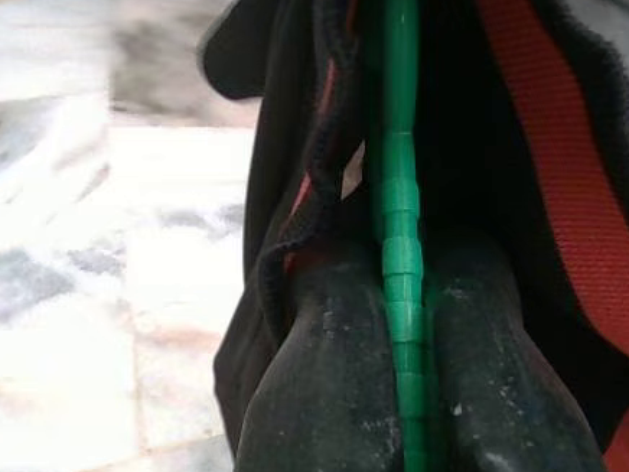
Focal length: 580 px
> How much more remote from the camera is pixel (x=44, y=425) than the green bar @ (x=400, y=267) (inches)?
approximately 27 inches
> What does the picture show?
It shows a segmented green object between two dark gripper fingers, next to black and red material above a pale tiled surface.
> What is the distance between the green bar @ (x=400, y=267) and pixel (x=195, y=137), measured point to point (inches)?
approximately 38 inches
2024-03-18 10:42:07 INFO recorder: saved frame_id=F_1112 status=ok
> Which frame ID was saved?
The saved frame ID was F_1112.
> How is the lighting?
The pale surface on the left is very bright and washed out, while the dark material is in shadow.
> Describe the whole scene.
Two dark gripper fingers point up from the bottom of the view, with a long, ridged green object between them. Around them is black fabric-like material with red strips, including a wide one on the right. A pale, marbled tiled surface shows on the left.
